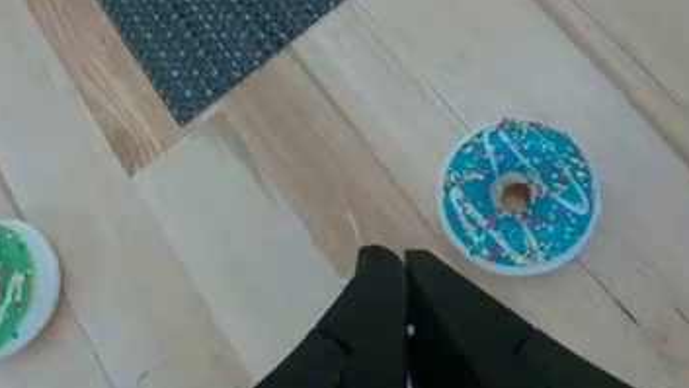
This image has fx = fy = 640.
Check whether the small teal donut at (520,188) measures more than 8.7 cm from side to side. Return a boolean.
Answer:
False
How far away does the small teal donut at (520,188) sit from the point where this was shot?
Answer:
Roughly 0.199 m.
